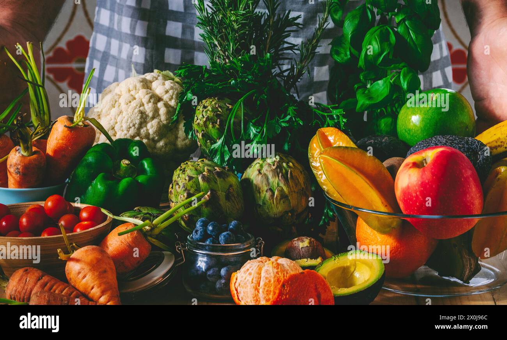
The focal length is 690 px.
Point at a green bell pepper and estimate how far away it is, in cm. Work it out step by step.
Pixel: (117, 177)
Edge pixels: (69, 182), (163, 172)
Span in pixels = √((163 - 69)² + (182 - 172)²) = 95 px
True span ≈ 9.5 cm
Distance = focal length × true span / span in pixels = 690 × 9.5 / 95 = 69.0 cm
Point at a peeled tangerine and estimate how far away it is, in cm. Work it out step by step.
Pixel: (279, 283)
Edge pixels: (231, 279), (330, 288)
Span in pixels = √((330 - 231)² + (288 - 279)²) = 99 px
True span ≈ 7.3 cm
Distance = focal length × true span / span in pixels = 690 × 7.3 / 99 = 50.9 cm
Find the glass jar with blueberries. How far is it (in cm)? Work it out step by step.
Pixel: (215, 257)
Edge pixels: (187, 291), (241, 225)
Span in pixels = √((241 - 187)² + (291 - 225)²) = 85 px
True span ≈ 6.8 cm
Distance = focal length × true span / span in pixels = 690 × 6.8 / 85 = 55.2 cm
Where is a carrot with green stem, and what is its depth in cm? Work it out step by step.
Pixel: (71, 140)
Edge pixels: (52, 183), (94, 69)
Span in pixels = √((94 - 52)² + (183 - 69)²) = 121 px
True span ≈ 12.4 cm
Distance = focal length × true span / span in pixels = 690 × 12.4 / 121 = 70.7 cm
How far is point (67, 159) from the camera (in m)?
0.697
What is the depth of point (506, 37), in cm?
75.8
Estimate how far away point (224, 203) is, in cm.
61.8
